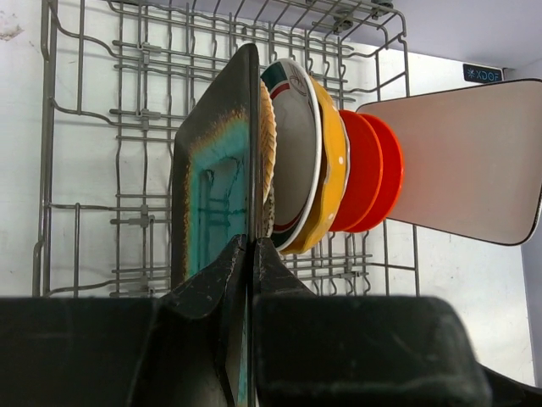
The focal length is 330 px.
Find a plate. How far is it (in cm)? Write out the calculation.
Position in the image: (286, 80)
Opposite edges: (288, 60), (299, 232)
Span in the image = √((299 − 288)² + (232 − 60)²) = 172 px
Physical span ≈ 16.3 cm
Depth = focal length × physical span / span in the image = 330 × 16.3 / 172 = 31.3 cm
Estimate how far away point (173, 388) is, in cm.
4.7
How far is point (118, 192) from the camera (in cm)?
39.0
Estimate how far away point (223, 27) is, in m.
0.452
